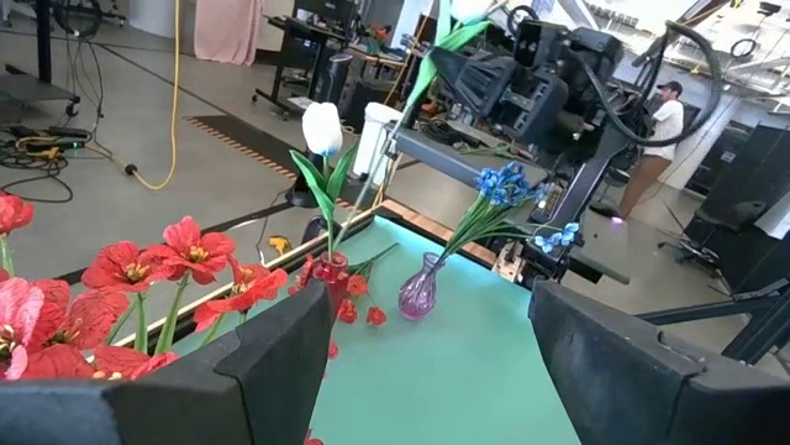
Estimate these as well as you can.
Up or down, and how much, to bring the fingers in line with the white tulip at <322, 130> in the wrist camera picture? Go 1.6 centimeters up.
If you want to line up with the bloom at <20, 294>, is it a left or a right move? Pretty sure it's left.
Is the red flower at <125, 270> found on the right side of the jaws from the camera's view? No
